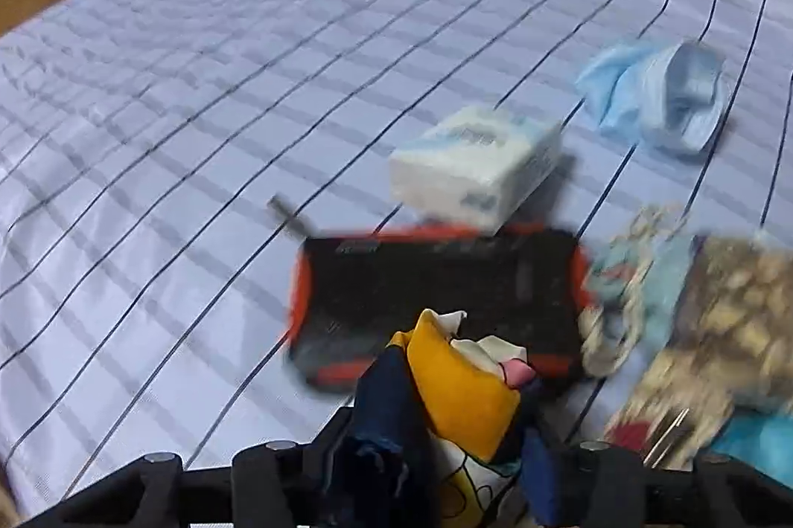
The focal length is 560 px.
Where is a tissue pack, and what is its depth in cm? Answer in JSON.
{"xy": [467, 170], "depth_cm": 21.4}
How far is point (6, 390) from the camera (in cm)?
21.4
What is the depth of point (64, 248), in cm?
26.1
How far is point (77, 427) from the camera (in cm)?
21.2
